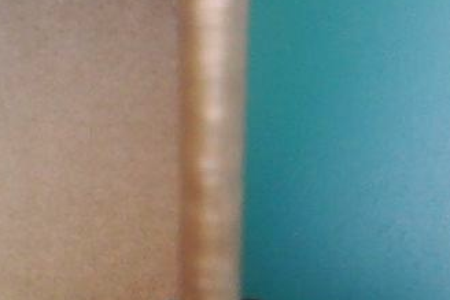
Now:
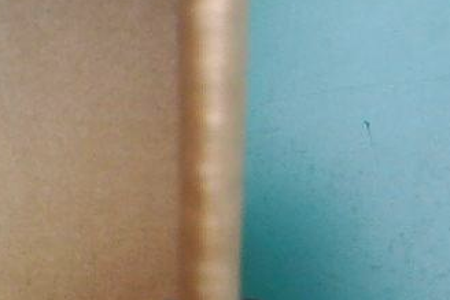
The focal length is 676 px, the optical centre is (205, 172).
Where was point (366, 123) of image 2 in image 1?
out of view
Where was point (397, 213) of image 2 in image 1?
out of view
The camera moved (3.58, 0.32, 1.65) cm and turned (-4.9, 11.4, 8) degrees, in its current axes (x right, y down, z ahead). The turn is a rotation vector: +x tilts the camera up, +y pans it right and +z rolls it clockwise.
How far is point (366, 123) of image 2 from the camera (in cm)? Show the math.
Same point in image 1: out of view, so can't triangulate
Estimated depth: about 33.4 cm
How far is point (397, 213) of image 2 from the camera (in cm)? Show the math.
Same point in image 1: out of view, so can't triangulate
Estimated depth: about 32.1 cm
